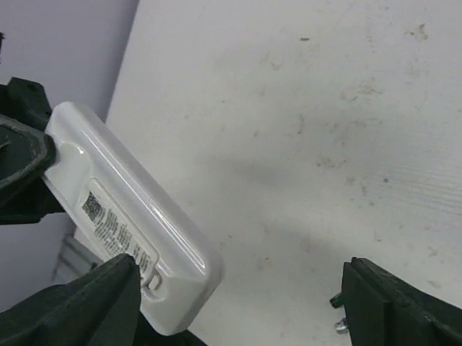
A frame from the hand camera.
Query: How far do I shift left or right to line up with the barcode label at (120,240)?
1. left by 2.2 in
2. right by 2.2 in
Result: 1.
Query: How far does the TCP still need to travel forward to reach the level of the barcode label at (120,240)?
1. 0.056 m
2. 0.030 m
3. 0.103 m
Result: 2.
